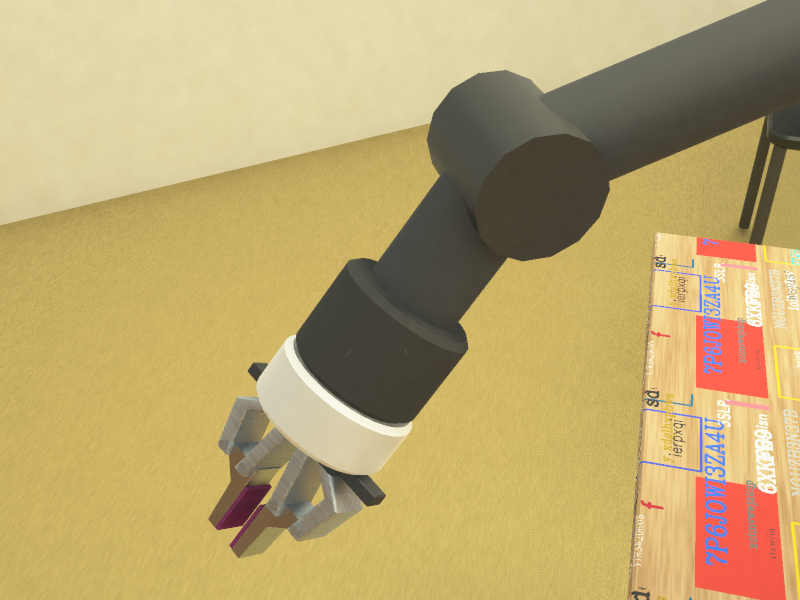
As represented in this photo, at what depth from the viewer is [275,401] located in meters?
0.384

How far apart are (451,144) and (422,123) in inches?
106.02

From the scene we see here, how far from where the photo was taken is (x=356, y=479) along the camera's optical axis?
39.4 centimetres

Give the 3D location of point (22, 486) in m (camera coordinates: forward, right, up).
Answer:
(1.801, -0.723, -0.357)

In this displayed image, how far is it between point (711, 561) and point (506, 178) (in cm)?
42.8

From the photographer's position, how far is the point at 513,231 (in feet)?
1.179

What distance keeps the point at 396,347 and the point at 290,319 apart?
6.106ft

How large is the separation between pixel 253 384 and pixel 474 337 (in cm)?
51.1

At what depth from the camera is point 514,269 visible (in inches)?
93.19

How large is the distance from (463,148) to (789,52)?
0.128 meters

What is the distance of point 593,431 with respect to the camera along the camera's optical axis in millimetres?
1907

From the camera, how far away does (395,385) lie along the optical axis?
374mm

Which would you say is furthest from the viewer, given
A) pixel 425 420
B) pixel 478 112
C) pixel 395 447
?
pixel 425 420

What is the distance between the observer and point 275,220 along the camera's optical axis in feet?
8.407

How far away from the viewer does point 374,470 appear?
39.8cm

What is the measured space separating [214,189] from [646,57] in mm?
2428

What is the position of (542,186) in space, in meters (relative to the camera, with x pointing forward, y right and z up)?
(0.351, 0.053, 0.042)

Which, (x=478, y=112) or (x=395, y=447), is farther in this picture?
(x=395, y=447)

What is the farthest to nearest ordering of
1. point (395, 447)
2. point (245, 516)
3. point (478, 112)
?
point (245, 516) > point (395, 447) > point (478, 112)

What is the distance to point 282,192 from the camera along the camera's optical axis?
8.801ft

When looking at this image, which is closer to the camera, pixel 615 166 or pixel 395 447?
pixel 615 166

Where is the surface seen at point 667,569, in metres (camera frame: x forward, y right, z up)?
(0.654, 0.186, -0.187)
